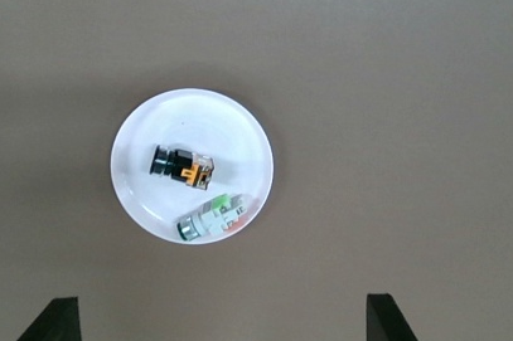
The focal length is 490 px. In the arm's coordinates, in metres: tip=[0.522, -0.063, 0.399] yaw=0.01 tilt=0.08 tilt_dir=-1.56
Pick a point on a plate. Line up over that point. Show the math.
Plate: pixel (194, 120)
Spot straight below the gripper: (241, 112)
Gap right in the image ≈ -0.054 m
Gap up in the image ≈ -0.009 m
Image right, in the arm's axes = (cos(yaw), sin(yaw)) = (cos(0.01), sin(0.01)) = (1.000, 0.010)
Image up, in the arm's axes = (-sin(yaw), cos(yaw)) = (-0.010, 1.000)
Move = gap right × image right + gap up × image up = -0.054 × (1.000, 0.010) + (-0.009) × (-0.010, 1.000) = (-0.054, -0.010) m
Goal = tip + move = (0.522, -0.063) + (-0.054, -0.010) = (0.468, -0.073) m
Distance to move = √((-0.054)² + (-0.010)²) = 0.055 m
Lined up before the move (within 0.02 m)? 0.055 ≥ 0.02, so no
